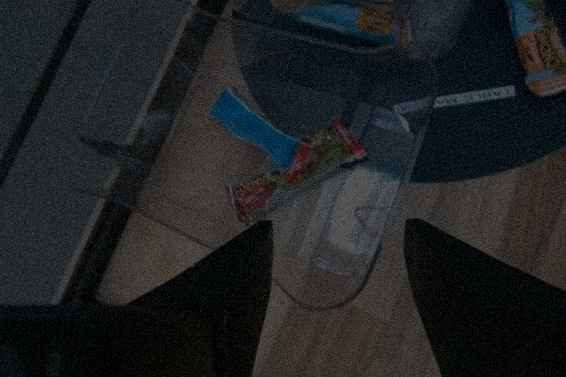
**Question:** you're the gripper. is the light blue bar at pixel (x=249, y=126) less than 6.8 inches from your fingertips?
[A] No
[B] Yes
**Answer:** [A]

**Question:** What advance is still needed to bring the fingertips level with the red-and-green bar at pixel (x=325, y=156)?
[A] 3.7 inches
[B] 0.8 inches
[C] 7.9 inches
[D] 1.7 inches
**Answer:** [C]

